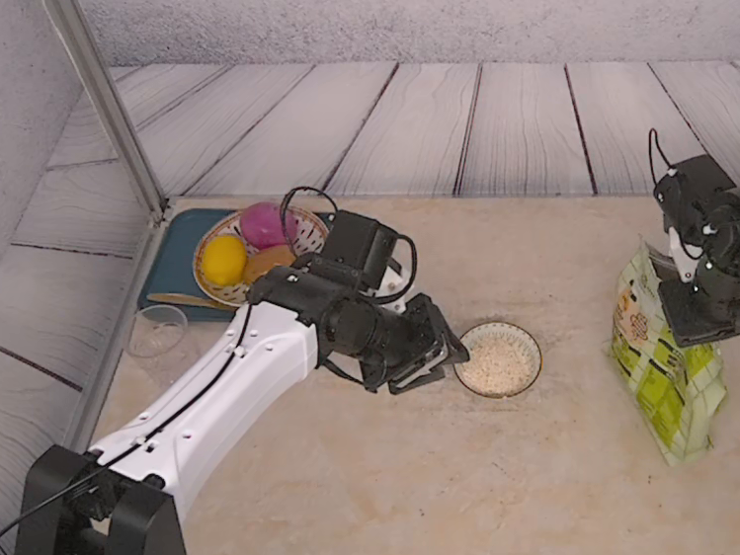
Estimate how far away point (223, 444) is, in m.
0.514
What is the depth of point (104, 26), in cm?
102.9
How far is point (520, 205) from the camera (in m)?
1.239
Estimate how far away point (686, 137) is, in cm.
118.1
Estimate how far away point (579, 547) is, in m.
0.876
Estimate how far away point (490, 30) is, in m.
1.044
